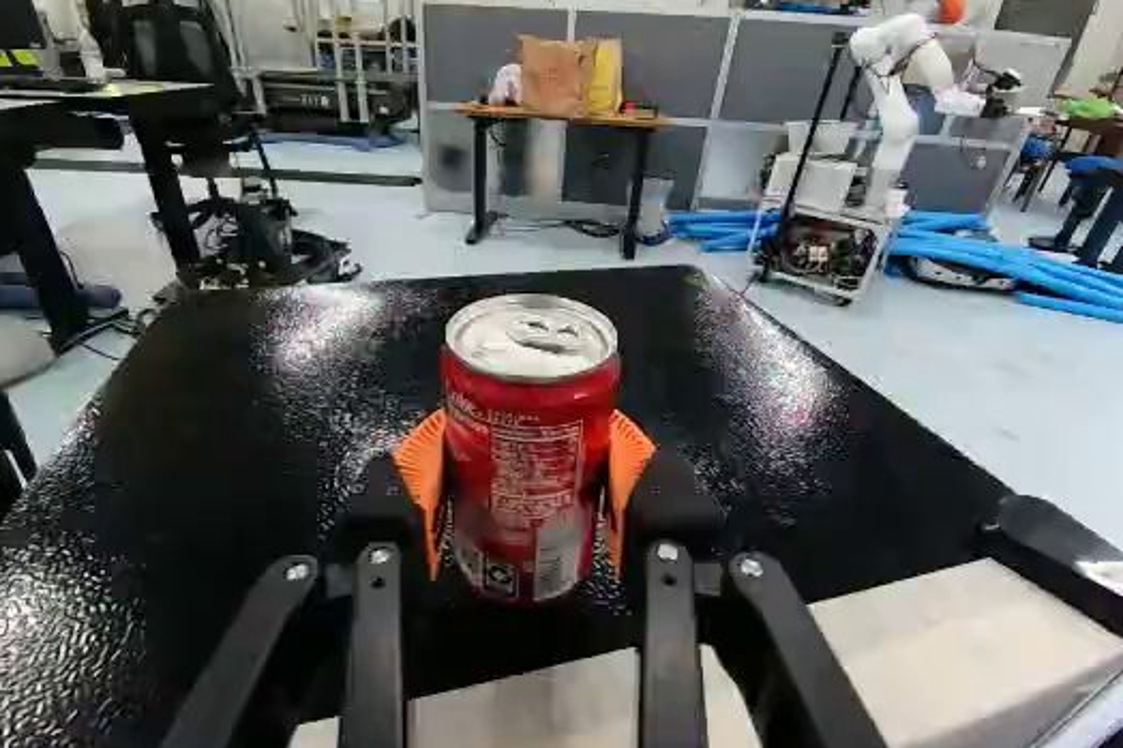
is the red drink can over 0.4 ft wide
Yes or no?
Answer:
No.
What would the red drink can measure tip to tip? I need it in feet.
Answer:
Around 0.4 ft.
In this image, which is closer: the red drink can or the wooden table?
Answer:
The red drink can.
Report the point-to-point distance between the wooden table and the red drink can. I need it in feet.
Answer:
Around 8.2 ft.
